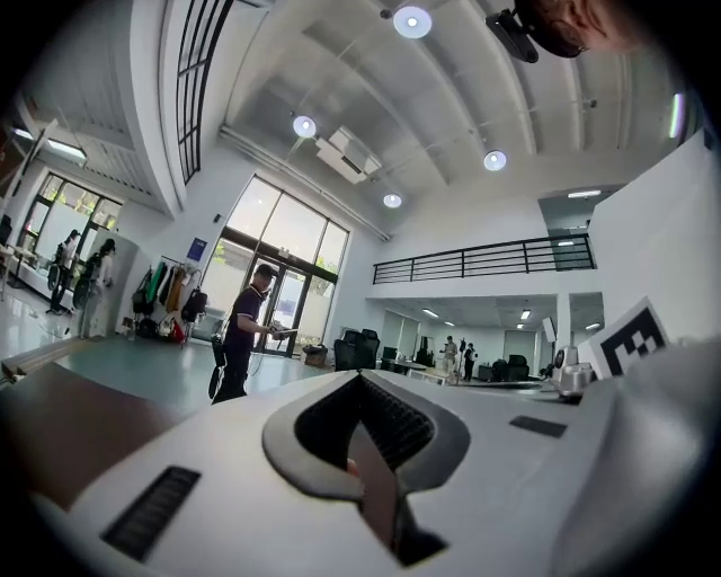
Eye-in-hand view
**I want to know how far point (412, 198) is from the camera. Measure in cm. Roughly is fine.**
roughly 556 centimeters

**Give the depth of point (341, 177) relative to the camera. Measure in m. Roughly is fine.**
roughly 4.98 meters

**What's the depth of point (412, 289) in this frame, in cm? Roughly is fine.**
roughly 464 centimeters

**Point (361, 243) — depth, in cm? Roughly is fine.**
roughly 585 centimeters

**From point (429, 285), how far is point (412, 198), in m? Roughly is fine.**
roughly 3.40 meters

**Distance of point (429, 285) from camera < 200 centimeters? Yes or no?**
no

